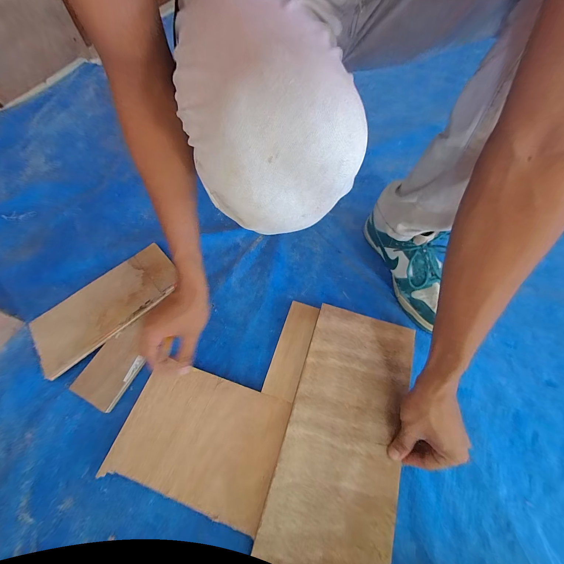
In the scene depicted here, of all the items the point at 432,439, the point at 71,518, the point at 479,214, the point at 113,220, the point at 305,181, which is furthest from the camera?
the point at 113,220

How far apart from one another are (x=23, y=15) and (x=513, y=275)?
1443 millimetres

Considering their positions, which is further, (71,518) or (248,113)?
(71,518)

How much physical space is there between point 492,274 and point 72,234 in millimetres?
763

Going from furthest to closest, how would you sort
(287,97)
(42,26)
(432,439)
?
(42,26), (432,439), (287,97)

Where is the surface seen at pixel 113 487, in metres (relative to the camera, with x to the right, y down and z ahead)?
(-0.245, 0.298, 0.380)

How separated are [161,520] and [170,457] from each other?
8.1cm

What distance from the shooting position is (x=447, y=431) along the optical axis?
0.311m

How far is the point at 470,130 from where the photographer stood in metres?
0.313

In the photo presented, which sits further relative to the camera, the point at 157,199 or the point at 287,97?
the point at 157,199

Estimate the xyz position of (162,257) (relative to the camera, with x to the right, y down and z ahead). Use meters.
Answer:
(-0.239, -0.050, 0.521)

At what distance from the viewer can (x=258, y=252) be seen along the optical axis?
560 mm

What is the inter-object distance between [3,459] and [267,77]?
0.610m

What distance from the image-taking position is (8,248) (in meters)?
0.578

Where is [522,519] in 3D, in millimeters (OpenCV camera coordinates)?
(334, 330, 362)

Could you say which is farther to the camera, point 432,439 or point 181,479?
point 181,479

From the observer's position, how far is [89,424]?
414 mm

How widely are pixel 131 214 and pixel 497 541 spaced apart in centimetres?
85.8

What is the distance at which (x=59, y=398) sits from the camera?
1.400 ft

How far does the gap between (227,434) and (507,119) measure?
0.484 m

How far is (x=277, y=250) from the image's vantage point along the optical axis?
56.3cm

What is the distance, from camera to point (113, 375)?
17.07 inches

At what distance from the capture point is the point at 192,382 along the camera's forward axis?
0.421 metres
